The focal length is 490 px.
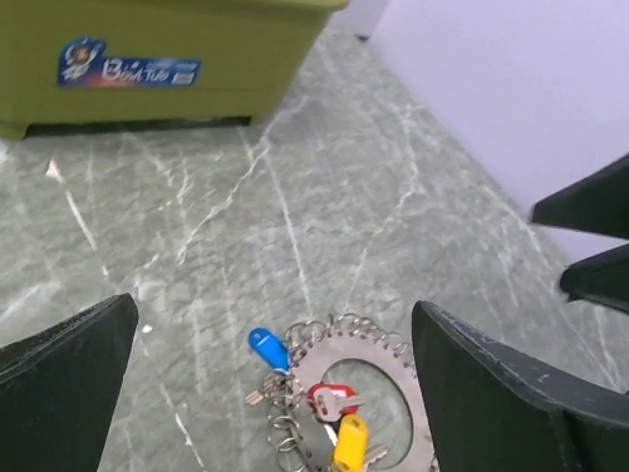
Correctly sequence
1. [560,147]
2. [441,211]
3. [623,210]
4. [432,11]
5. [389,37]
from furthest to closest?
[389,37], [432,11], [560,147], [441,211], [623,210]

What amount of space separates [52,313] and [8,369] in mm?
264

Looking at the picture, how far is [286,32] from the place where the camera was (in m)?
0.457

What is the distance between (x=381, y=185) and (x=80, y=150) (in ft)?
1.111

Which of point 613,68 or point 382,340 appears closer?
point 382,340

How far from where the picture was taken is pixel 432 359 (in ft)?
0.420

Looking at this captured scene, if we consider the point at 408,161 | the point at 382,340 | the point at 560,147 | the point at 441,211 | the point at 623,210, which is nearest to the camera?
the point at 623,210

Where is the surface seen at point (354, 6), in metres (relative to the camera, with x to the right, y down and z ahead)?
(0.069, -0.396, 0.862)

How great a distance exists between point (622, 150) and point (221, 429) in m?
0.642

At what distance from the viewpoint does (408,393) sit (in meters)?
0.409

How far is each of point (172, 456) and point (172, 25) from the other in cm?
31.3

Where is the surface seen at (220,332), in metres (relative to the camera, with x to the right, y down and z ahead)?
(-0.072, 0.073, 0.369)

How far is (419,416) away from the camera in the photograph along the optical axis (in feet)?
1.307

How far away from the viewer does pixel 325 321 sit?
42.3 cm

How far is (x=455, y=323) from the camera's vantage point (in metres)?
0.121

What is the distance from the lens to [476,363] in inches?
3.86

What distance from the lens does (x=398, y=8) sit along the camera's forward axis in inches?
34.53

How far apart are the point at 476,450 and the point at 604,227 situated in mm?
277

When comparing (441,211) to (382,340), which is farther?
(441,211)

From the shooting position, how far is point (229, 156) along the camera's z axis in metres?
0.511

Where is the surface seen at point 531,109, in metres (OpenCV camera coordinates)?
(0.323, -0.188, 0.750)

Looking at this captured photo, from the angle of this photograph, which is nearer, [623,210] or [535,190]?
[623,210]

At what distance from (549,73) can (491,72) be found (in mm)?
88
